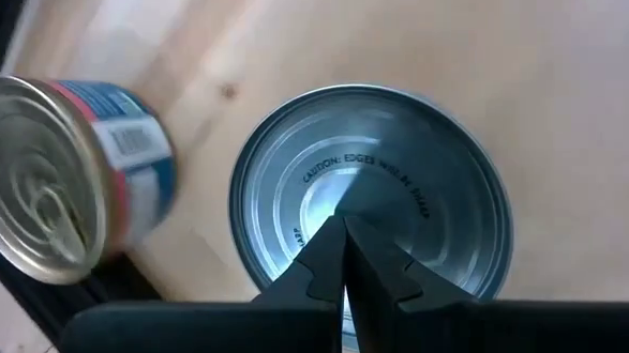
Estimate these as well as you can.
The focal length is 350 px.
Question: 20 cm: is the spot at pixel x=600, y=13 farther than that from the camera? Reply YES or NO.
Answer: NO.

Question: Of the spot at pixel x=200, y=25 and the spot at pixel x=573, y=39, which is a longer way from the camera? Use a full sentence.
Answer: Ranking the spot at pixel x=200, y=25 and the spot at pixel x=573, y=39 by depth, the farther comes out as the spot at pixel x=200, y=25.

Question: Estimate how far from the lens the spot at pixel x=324, y=2 is. [centimetres] Use a full sentence.
Answer: The spot at pixel x=324, y=2 sits 10.2 cm from the camera.

